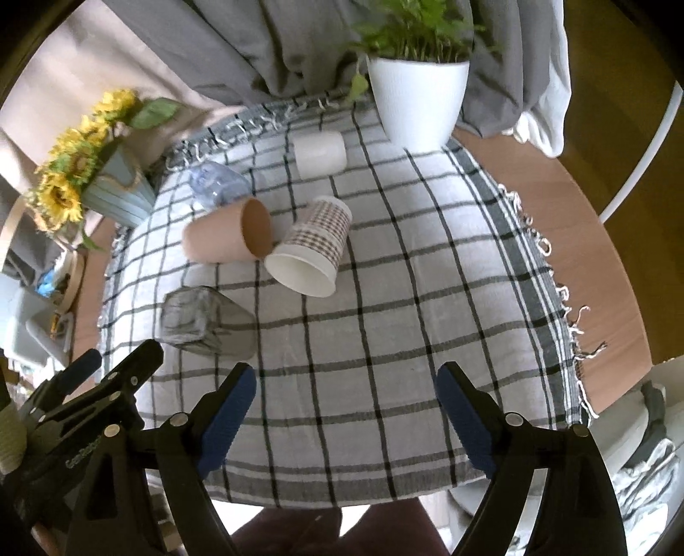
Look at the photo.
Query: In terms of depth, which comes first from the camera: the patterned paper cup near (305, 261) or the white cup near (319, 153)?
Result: the patterned paper cup
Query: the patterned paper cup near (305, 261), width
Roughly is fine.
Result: about 59 mm
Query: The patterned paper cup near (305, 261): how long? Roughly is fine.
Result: about 106 mm
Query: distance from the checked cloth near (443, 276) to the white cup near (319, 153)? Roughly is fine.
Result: about 216 mm
